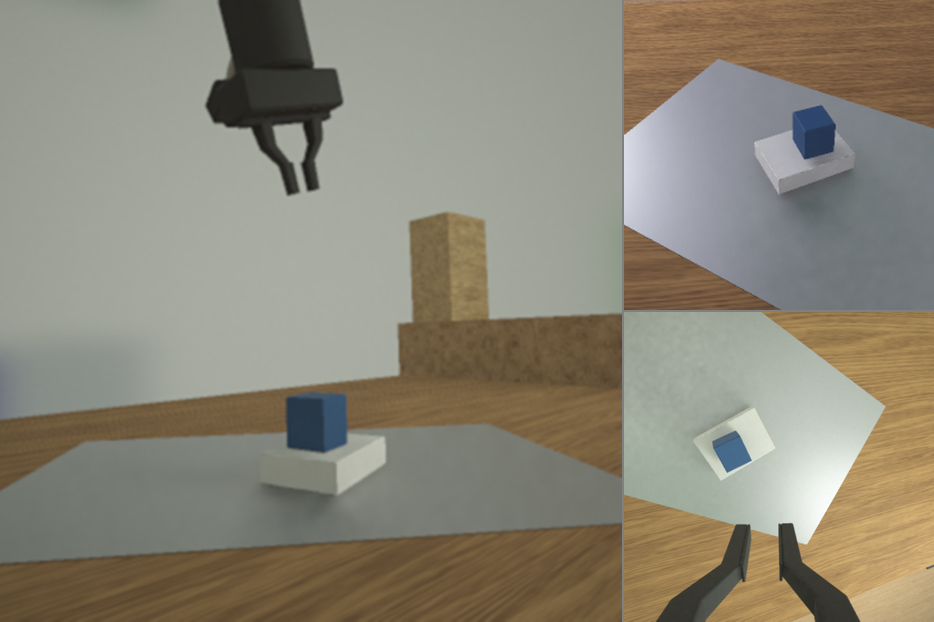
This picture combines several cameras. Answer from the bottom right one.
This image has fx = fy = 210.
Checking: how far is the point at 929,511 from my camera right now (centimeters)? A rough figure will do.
approx. 59 cm
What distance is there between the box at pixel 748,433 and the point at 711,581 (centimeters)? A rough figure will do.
approx. 27 cm
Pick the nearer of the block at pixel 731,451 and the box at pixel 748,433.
the block
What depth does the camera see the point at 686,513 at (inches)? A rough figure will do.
approx. 15 in
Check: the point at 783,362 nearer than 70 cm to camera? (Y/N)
Y
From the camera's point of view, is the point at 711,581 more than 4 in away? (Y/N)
N
